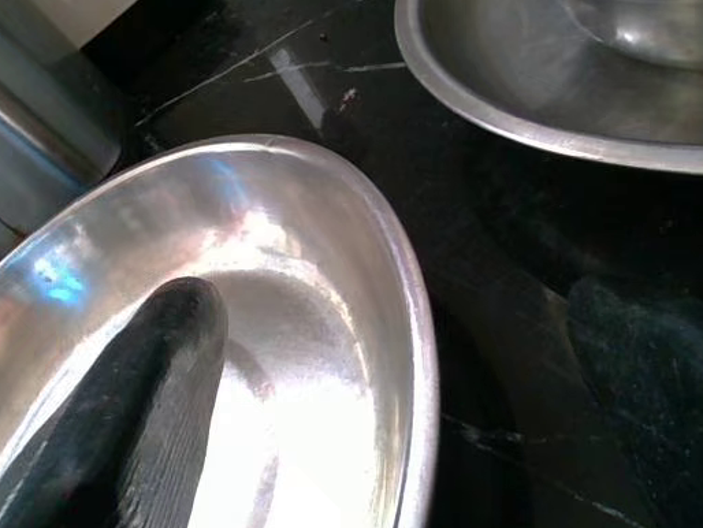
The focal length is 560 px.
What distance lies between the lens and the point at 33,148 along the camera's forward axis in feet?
0.748

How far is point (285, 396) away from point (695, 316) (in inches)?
3.86

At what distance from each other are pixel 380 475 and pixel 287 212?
0.075m

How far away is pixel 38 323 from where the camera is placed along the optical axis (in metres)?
0.187

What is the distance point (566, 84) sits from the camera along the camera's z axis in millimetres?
146

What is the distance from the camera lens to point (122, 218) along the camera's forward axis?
0.181 m

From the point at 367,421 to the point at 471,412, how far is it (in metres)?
0.024

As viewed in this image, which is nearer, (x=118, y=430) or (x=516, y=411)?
(x=118, y=430)

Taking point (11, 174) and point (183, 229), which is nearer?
point (183, 229)

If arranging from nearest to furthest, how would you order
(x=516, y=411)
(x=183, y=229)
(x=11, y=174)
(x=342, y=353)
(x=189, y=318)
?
1. (x=189, y=318)
2. (x=516, y=411)
3. (x=342, y=353)
4. (x=183, y=229)
5. (x=11, y=174)

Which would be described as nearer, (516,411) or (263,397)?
(516,411)

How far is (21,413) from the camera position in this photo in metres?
0.182

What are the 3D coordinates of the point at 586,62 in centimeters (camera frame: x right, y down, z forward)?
(6.3, -5.4, 14.8)

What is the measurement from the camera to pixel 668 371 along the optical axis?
0.238 ft

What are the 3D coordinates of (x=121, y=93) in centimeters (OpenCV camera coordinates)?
(-13.1, -9.6, 30.8)

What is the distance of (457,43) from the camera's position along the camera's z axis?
16.0 cm

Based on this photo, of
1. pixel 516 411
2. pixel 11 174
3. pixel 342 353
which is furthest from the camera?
pixel 11 174

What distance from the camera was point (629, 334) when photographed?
8.1cm

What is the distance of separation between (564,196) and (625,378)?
69 mm

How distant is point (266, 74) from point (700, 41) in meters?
0.187

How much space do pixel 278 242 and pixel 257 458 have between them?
0.201 feet

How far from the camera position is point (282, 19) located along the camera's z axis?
0.285 m

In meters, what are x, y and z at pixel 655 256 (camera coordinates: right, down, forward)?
(0.067, -0.001, 0.122)
